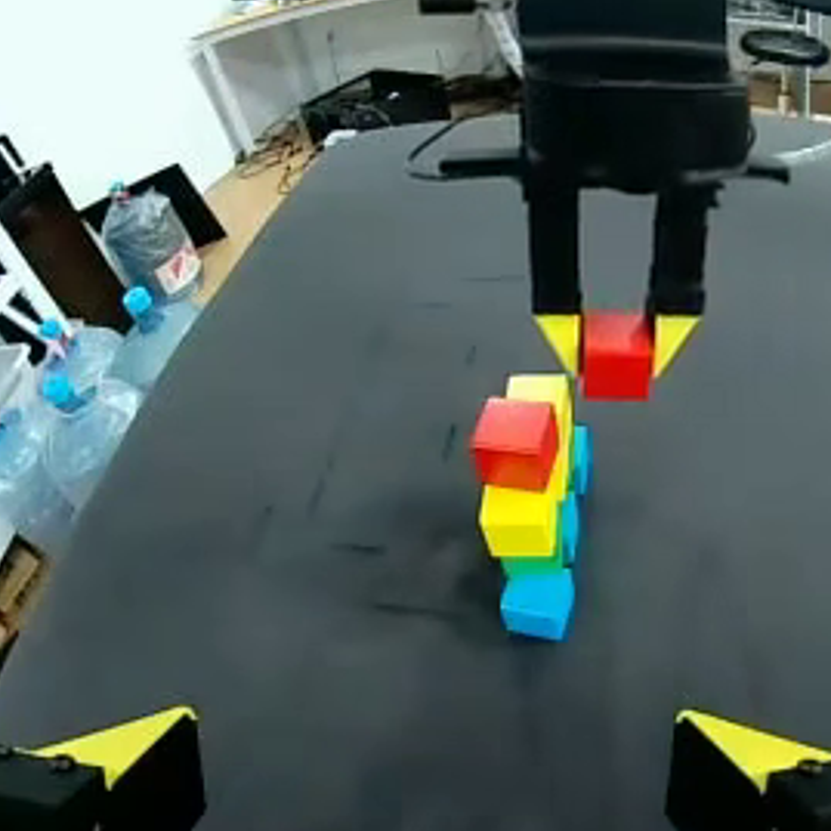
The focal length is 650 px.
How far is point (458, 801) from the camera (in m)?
0.299
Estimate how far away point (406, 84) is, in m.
2.505
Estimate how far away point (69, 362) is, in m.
1.336
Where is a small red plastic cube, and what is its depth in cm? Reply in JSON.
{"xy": [514, 440], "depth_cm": 27.4}
